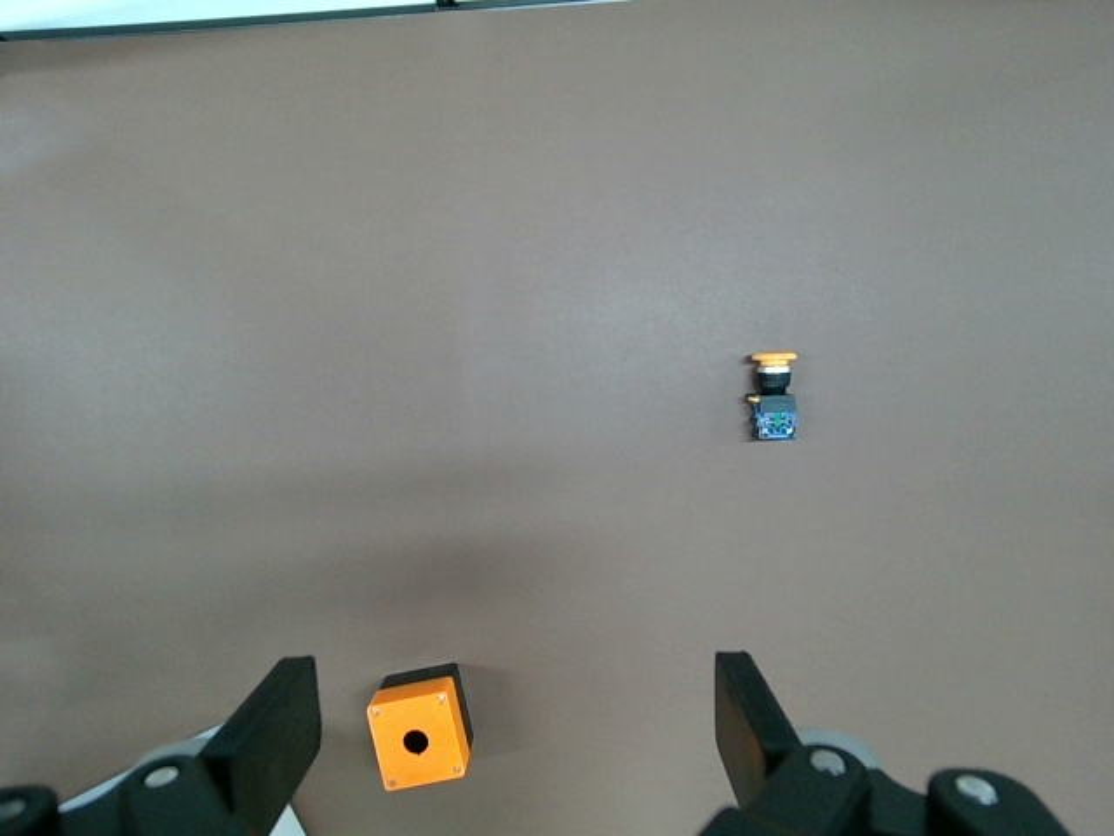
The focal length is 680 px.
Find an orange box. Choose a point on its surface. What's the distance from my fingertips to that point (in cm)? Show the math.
Where the fingertips would meet: pixel (516, 666), depth ≈ 16.4 cm
Orange box: pixel (420, 721), depth ≈ 57.5 cm
Ahead = object depth - fingertip depth = 57.5 - 16.4 = 41.1 cm
Right of the fingertips ≈ -11.0 cm
Down from the fingertips ≈ 19.8 cm
Straight-line distance = √(ahead² + right² + down²) = √(41.1² + (-11.0)² + 19.8²) = 46.9 cm
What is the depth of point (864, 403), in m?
0.619
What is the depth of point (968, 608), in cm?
63.1
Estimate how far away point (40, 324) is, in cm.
61.7
